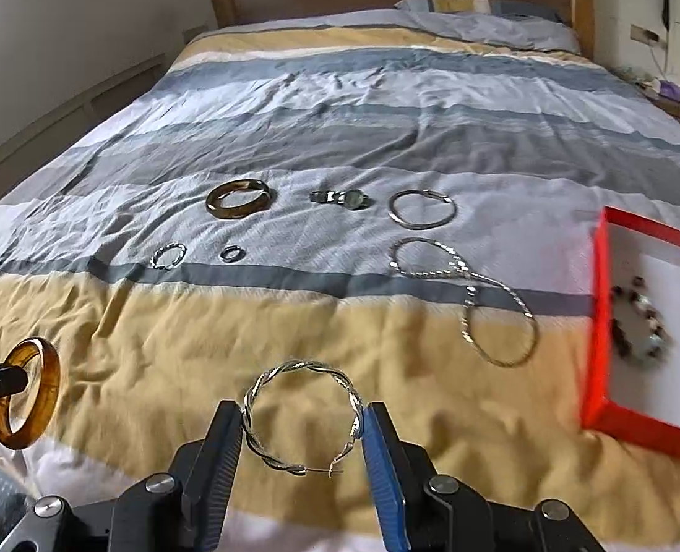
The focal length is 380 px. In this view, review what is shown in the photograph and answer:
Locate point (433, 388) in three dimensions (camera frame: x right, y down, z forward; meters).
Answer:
(0.056, 0.065, 0.215)

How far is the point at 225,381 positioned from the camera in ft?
0.773

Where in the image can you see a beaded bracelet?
(640,332)

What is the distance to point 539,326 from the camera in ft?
0.819

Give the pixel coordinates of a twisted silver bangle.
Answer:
(293, 366)

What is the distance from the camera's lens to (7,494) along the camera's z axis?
0.518ft

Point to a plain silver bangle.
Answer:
(420, 208)

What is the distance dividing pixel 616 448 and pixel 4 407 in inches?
15.03

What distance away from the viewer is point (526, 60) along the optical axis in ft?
3.163

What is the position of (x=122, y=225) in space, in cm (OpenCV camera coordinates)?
(-27.0, -6.9, 42.2)

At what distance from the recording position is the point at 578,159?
42.4 centimetres

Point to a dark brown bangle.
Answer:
(239, 198)

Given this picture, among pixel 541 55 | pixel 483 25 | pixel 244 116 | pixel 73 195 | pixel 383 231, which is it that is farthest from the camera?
pixel 483 25

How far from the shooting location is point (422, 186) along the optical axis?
400 mm

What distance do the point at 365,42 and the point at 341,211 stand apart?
1118 millimetres

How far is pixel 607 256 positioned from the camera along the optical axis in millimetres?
244

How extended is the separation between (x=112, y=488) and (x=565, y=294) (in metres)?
0.355

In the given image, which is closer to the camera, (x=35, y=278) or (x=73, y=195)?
(x=35, y=278)

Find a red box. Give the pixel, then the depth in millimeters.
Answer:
[596,326], 226 millimeters

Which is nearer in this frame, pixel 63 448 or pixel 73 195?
pixel 63 448

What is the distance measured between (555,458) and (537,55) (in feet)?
4.448

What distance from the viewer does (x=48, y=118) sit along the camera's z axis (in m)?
1.196

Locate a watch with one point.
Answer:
[343,196]
